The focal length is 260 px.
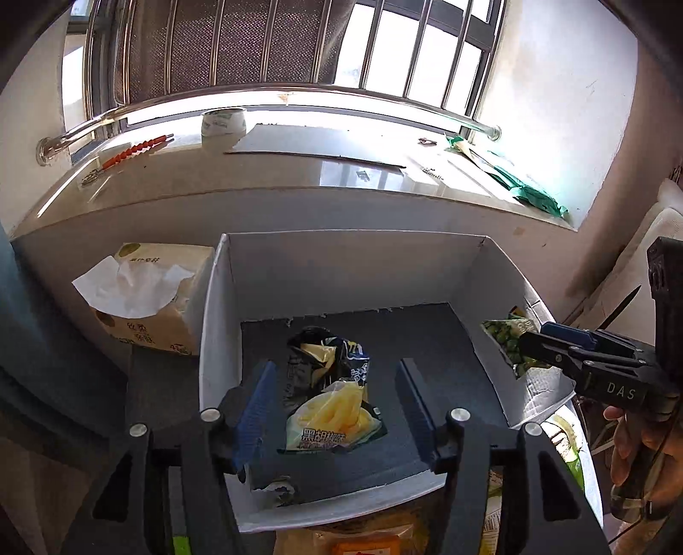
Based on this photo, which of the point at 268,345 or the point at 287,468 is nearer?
the point at 287,468

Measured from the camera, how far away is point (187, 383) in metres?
0.223

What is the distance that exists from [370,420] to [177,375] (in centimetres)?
19.9

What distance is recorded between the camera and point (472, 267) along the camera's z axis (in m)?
0.300

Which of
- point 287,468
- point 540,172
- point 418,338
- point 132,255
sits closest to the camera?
point 287,468

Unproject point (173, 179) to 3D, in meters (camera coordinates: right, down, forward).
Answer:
(-0.208, -0.148, 0.265)

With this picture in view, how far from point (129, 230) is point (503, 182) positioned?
27.27 inches

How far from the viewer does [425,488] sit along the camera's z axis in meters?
0.101

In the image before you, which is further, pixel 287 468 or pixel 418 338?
pixel 418 338

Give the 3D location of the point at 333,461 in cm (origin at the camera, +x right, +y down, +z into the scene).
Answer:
(-0.3, 14.6, 20.0)

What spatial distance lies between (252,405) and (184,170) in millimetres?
342

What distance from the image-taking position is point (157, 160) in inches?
12.32

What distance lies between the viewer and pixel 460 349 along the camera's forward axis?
0.303 meters

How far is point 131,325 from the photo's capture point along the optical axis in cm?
19.9

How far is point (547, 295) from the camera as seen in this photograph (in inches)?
25.40

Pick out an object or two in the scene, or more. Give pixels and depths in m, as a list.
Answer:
- white cardboard box [215,324]: 0.160 m
- black-and-yellow chip bag [331,392]: 0.152 m
- tissue pack [144,294]: 0.187 m

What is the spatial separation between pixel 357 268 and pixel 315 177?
131 mm

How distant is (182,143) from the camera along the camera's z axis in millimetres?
373
